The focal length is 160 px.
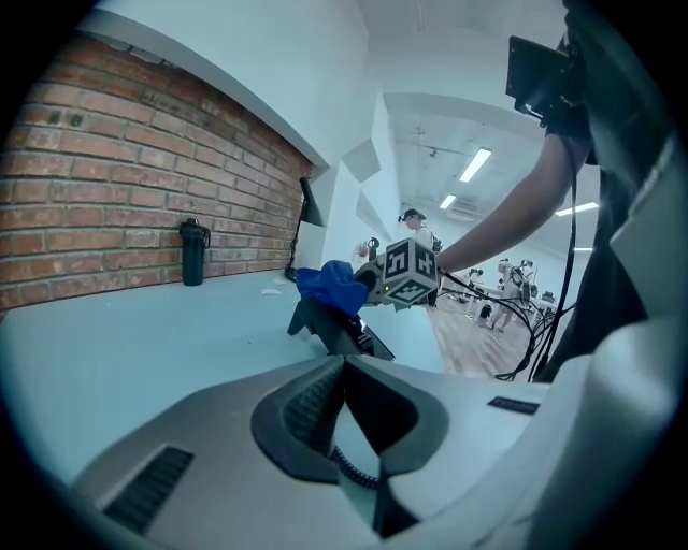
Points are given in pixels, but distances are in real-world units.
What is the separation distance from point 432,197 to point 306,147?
5.89 metres

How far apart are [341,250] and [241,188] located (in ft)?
2.51

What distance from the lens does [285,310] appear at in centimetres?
44.8

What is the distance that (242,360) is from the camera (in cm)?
23.4

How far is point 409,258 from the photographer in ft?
0.74

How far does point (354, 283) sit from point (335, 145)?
0.90 meters

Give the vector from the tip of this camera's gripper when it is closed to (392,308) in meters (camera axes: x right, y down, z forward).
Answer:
(0.196, 0.092, 0.547)

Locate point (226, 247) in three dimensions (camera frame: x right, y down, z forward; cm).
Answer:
(-47.8, -10.8, 57.1)

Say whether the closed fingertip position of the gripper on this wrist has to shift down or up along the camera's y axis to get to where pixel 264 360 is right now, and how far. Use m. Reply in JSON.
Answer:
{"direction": "down", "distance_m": 0.099}

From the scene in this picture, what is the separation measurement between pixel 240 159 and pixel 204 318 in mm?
601

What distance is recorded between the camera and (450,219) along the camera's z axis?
512.8 cm

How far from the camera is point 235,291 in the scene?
48.3 cm

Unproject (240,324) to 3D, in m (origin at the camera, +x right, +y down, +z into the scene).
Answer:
(-0.238, 0.117, 0.327)

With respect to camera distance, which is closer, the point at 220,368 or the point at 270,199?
the point at 220,368

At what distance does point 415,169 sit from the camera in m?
3.86

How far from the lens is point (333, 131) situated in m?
0.72

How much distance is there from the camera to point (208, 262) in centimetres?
51.0

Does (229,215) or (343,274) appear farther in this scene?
(229,215)

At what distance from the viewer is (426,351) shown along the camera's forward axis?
0.38 meters

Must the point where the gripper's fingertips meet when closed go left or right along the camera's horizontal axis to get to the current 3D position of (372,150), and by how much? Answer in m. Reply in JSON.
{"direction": "right", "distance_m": 0.177}

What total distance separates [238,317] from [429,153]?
4.56 m

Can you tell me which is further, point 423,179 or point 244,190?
point 423,179

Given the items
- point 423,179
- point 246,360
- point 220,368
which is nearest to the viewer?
point 220,368

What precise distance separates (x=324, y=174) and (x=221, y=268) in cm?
77.8

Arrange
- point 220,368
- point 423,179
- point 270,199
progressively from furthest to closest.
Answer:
point 423,179 > point 270,199 > point 220,368

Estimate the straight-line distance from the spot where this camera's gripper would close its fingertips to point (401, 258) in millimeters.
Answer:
171

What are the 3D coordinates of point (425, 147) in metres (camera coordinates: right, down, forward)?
(1.821, -2.856, 2.885)
